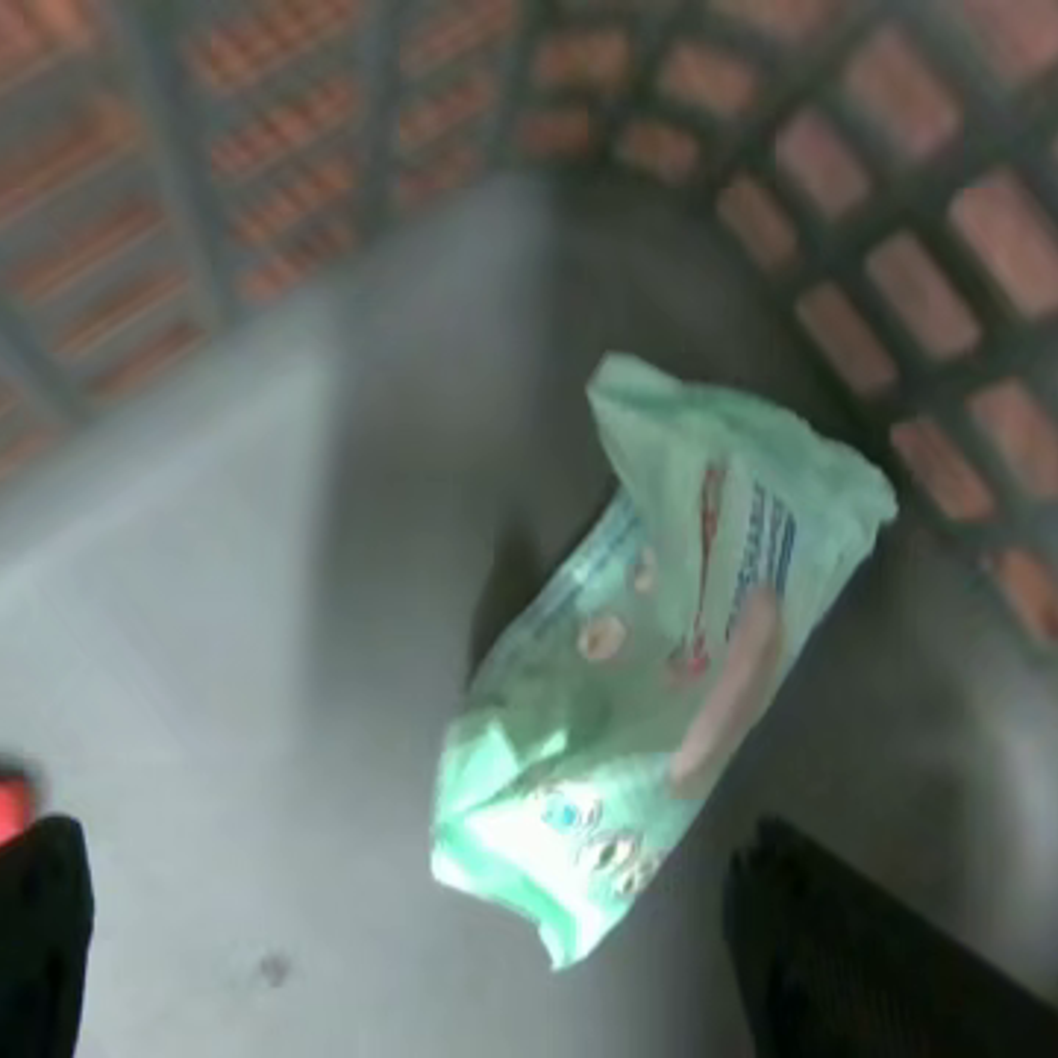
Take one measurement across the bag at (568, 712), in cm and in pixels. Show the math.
Actual span ≈ 10.8 cm
Edge pixels: (455, 886), (768, 407)
Span in the image = √((768 − 455)² + (886 − 407)²) = 572 px
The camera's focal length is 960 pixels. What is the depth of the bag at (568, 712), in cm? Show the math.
Distance = focal length × actual span / span in the image = 960 × 10.8 / 572 = 18.1 cm
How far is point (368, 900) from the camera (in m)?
0.198
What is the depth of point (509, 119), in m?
0.187
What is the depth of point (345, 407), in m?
0.205
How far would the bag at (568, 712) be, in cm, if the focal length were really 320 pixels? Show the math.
Distance = focal length × actual span / span in the image = 320 × 10.8 / 572 = 6.0 cm
